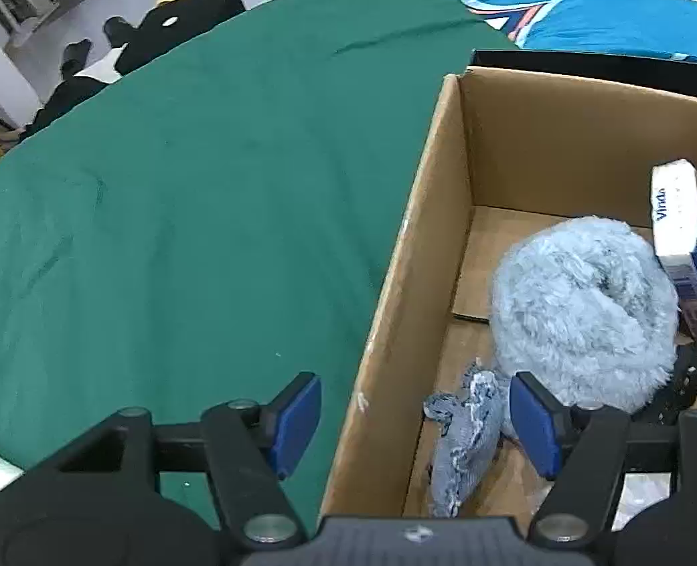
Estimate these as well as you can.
Input: Looking at this photo, what's the depth of the spot at (23, 225) in inches?
Output: 18 inches
Input: How far away from the viewer does the spot at (219, 81) sit in inches?
Output: 18 inches
Input: By how much does the camera's distance to the spot at (152, 150) exceed its distance to the spot at (33, 484) in inches?
Output: 15 inches
Input: Need depth of the spot at (280, 81) from the camera. Report lengths in inches.
Output: 17 inches
Input: i need the depth for the spot at (440, 298)
Report lengths in inches.
Output: 9 inches
Input: I want to know how far the spot at (674, 15) is from the camera. Report lengths in inches.
Output: 13 inches
Input: Please compute the straight-line distance between the spot at (33, 484) and the spot at (280, 81). Report lengths in inches.
Output: 16 inches
